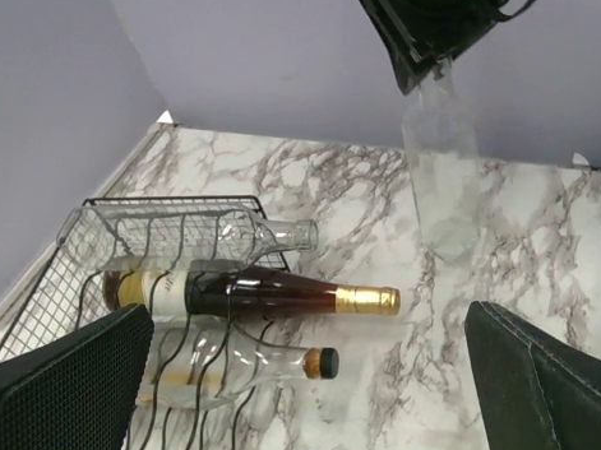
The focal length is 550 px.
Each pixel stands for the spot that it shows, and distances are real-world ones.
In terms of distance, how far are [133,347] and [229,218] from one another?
0.425 meters

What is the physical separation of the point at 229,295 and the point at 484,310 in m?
0.462

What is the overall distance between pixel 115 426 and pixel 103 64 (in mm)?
830

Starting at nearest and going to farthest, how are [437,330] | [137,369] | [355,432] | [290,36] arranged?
[137,369], [355,432], [437,330], [290,36]

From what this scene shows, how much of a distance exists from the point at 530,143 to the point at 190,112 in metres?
0.558

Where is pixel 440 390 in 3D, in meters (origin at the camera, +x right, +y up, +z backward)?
(0.136, -0.160, -0.520)

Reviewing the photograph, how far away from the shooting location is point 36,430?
0.303 feet

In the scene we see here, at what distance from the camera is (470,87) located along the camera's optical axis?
2.330 feet

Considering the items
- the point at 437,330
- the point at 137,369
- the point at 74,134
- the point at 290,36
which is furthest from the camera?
the point at 74,134

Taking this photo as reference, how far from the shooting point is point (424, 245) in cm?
64.5

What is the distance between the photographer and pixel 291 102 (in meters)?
0.857

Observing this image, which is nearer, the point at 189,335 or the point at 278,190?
the point at 189,335

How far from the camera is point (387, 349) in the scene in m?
0.564

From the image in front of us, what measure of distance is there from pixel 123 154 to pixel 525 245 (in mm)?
640

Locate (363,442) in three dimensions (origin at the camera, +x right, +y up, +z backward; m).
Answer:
(0.059, -0.203, -0.504)

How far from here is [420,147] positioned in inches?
19.03

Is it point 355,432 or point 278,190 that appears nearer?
point 355,432

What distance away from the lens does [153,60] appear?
0.918 meters

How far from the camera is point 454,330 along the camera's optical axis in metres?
0.561

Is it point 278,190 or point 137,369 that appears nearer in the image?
point 137,369

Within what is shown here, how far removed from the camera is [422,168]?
49.9 cm

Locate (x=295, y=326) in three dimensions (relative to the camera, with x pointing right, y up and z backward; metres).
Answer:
(-0.005, -0.113, -0.611)

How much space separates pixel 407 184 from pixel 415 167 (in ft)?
0.737
